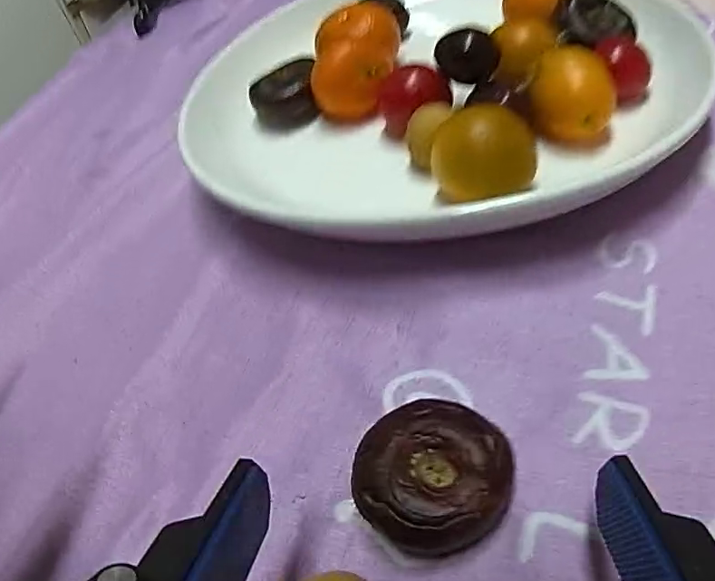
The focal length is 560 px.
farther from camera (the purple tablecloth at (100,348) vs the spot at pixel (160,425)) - The purple tablecloth at (100,348)
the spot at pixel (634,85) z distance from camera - 20.5 cm
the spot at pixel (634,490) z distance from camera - 9.4 cm
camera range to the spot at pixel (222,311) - 20.9 cm
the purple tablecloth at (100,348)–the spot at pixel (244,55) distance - 18.3 cm
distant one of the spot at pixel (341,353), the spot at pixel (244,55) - The spot at pixel (244,55)
